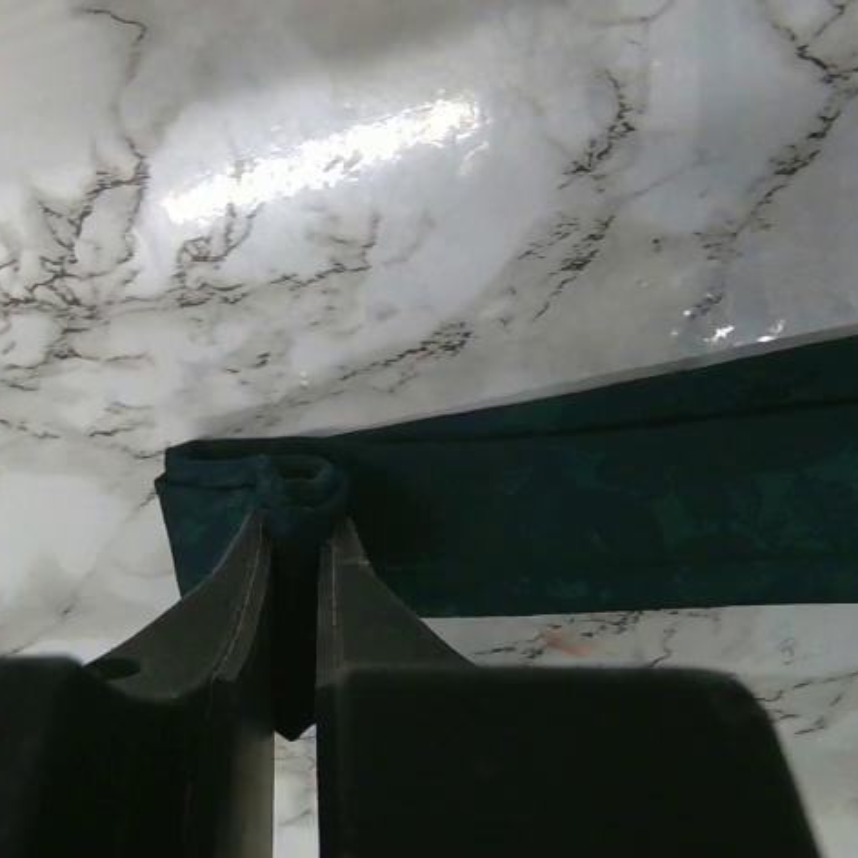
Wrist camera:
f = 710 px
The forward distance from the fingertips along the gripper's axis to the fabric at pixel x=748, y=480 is 0.006 m.
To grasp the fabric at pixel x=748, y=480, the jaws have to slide right.
